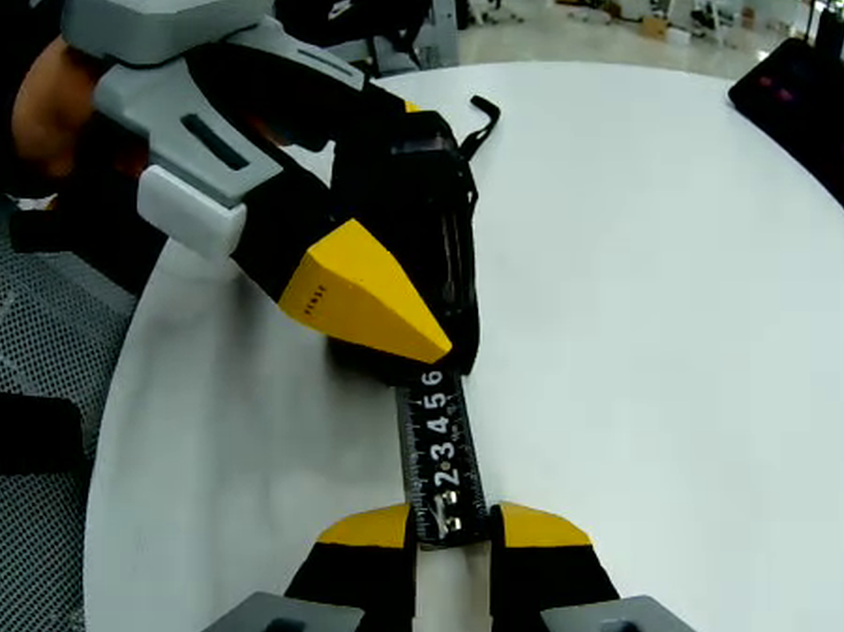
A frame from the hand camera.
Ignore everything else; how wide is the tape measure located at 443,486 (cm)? Looks like 2.4 cm.
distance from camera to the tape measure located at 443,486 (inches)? Close to 4.5 in.
